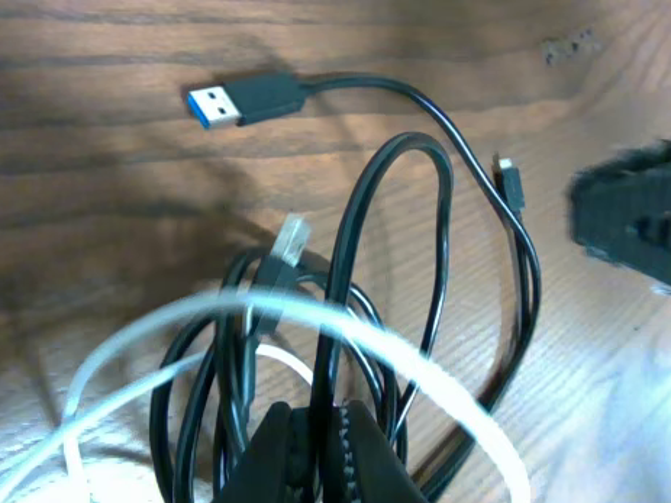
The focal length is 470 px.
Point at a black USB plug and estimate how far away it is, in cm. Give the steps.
Pixel: (249, 100)
Endpoints: (242, 79), (252, 122)
Size in the image = sqrt((252 - 242)^2 + (122 - 79)^2) = 44 px
True size ≈ 1.5 cm
Distance = focal length * true size / size in the image = 470 * 1.5 / 44 = 16.0 cm
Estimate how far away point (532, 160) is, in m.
0.28
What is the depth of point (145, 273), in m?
0.14
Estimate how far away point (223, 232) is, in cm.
15.5
